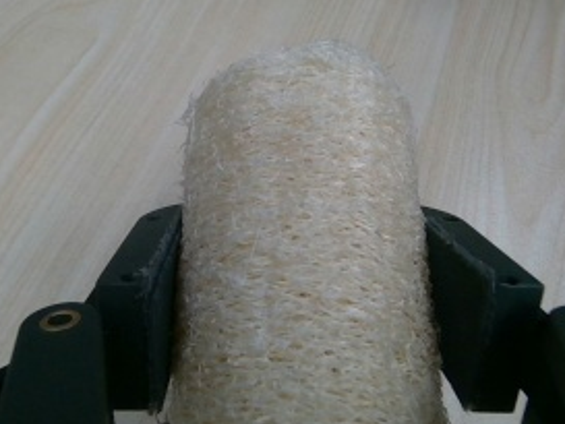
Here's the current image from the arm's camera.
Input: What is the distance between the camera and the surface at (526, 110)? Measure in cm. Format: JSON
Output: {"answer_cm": 16.5}
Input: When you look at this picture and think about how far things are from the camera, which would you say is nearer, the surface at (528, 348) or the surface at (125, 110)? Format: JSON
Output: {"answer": "surface at (528, 348)"}
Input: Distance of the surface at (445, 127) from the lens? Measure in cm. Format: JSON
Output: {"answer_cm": 15.9}
